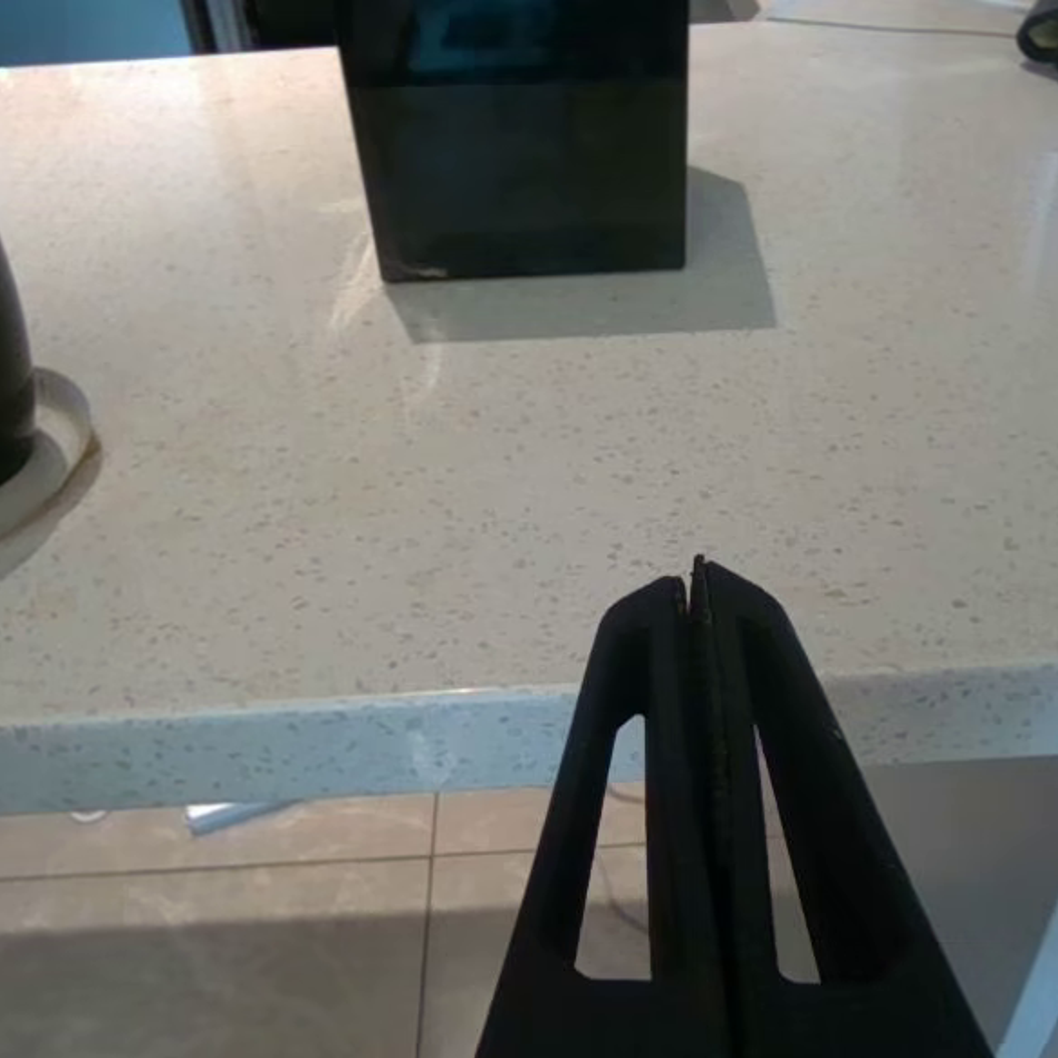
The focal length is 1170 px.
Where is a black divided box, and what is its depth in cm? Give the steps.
Pixel: (513, 93)
Endpoints: (357, 141), (685, 141)
Size in pixels = 685 - 357 = 328 px
Actual size ~ 11.8 cm
Distance = focal length * actual size / size in pixels = 1170 * 11.8 / 328 = 42.1 cm
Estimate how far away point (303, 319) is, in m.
0.426
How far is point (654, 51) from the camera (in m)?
0.403
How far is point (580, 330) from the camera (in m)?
0.417
